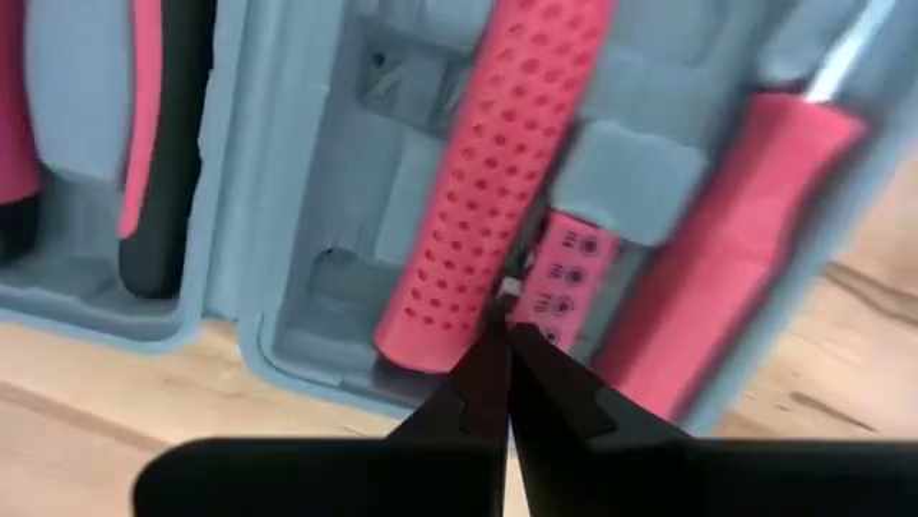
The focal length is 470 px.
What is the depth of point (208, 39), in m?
0.09
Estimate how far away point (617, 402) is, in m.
0.07
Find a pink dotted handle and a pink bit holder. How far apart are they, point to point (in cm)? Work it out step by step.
Pink dotted handle: pixel (481, 187), depth ≈ 10.0 cm
Pink bit holder: pixel (567, 280), depth ≈ 10.8 cm
Gap across the image ≈ 2.9 cm
Depth gap = 10.8 - 10.0 = 0.8 cm
Straight-line distance = √(gap across the image² + depth gap²) = √(2.9² + 0.8²) = 3.0 cm
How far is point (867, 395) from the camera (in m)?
0.15
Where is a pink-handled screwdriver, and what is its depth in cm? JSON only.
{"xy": [732, 244], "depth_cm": 10.4}
